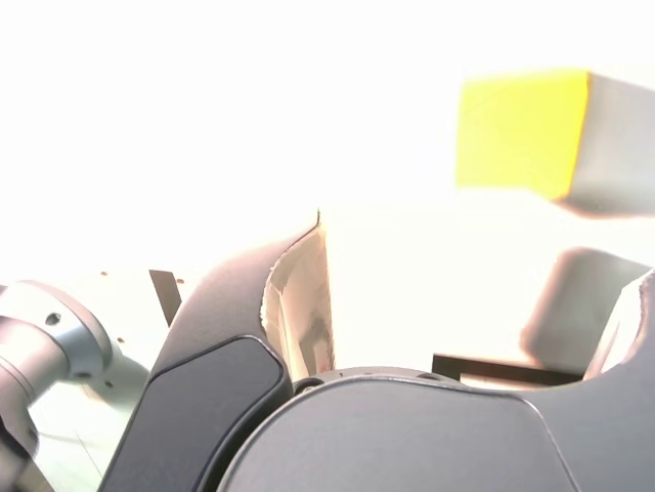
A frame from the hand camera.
So how far is the yellow cube located at (523,131) from pixel (410,441)? No need to be exact. 157 mm
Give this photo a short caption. Gripper near a yellow block
So how far away from us is the yellow cube located at (523,131) in this picture? No need to be exact. 170 mm
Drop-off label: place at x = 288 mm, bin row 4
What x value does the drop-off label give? The label gives an x value of 288 mm.
which one closer to camera, pixel (29,313) or pixel (431,234)? Pixel (431,234)
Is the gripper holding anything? No, there is nothing between its fingers.
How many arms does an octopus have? Eight arms
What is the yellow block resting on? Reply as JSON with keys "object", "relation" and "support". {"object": "yellow block", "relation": "on", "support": "white surface"}
Check which of pixel (410,441) and pixel (590,327) is farther from the camera. Pixel (590,327)
